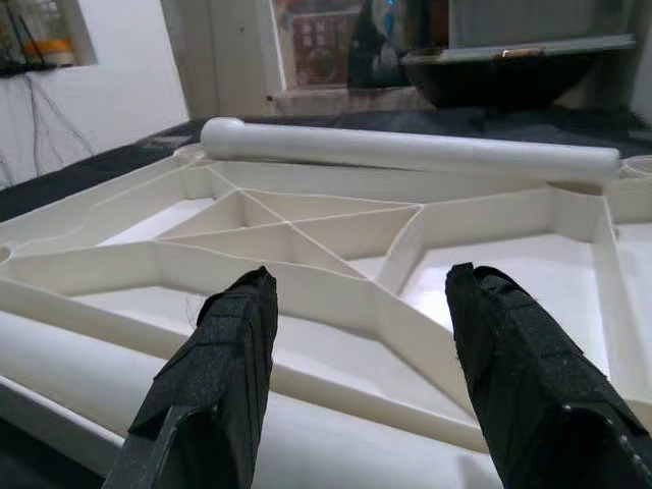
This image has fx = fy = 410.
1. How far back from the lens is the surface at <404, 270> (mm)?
approx. 242 mm
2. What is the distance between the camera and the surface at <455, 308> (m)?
approx. 0.097 m
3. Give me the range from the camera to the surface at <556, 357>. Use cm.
approx. 6.5 cm
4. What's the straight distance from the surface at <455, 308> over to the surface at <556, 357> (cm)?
approx. 3.3 cm
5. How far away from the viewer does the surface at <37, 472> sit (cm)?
approx. 16.1 cm
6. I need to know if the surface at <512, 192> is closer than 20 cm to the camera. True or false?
false
